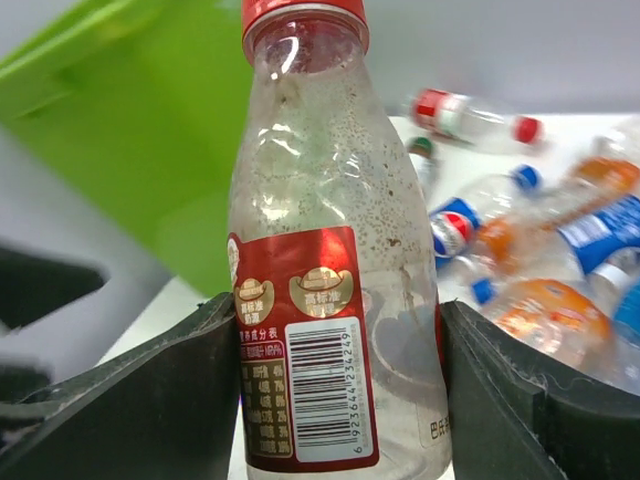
### I'd like to know how much farther the spot at pixel (67, 235) is than the spot at pixel (381, 289) from where the camera is. I need it in cm. Format: JSON
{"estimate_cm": 62.0}

### I'd like to know how much farther the spot at pixel (564, 179) is than the spot at pixel (343, 348) from where the camera is. I need it in cm. Format: JSON
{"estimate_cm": 40.4}

### I'd like to know how much farther the spot at pixel (547, 115) is than the spot at pixel (576, 411) from where the camera is. I need it in cm. Format: JSON
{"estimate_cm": 57.9}

### Is the spot at pixel (176, 173) less than 70 cm away from where the picture was taken? Format: JSON
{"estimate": true}

